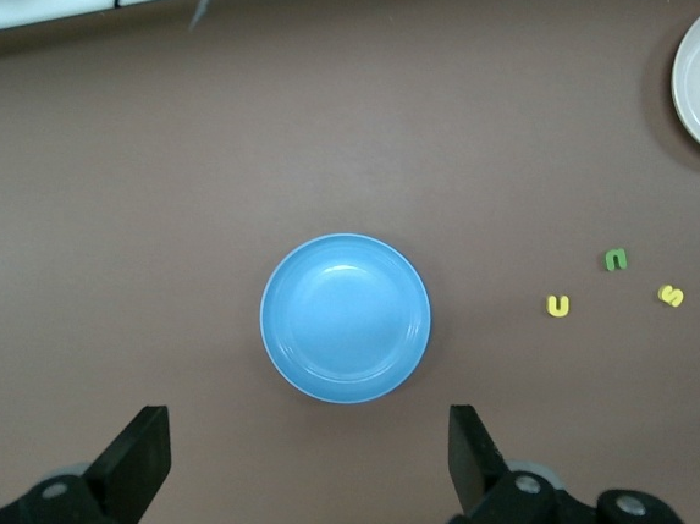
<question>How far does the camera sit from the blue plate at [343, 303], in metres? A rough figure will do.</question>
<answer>0.57 metres</answer>
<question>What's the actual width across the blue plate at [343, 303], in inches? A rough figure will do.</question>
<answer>8 inches</answer>
